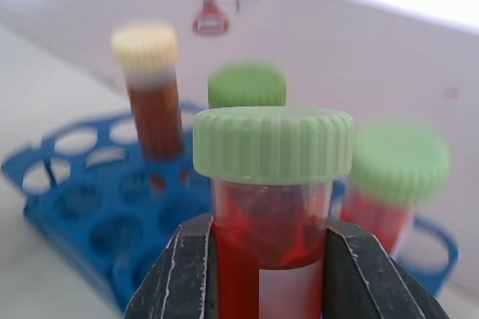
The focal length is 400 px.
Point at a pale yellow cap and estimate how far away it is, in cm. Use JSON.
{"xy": [145, 48], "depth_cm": 19.8}
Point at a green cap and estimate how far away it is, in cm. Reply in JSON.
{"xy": [270, 145], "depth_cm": 7.2}
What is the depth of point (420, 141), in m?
0.145
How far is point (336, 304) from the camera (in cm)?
8.1
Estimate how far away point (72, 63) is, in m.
0.434
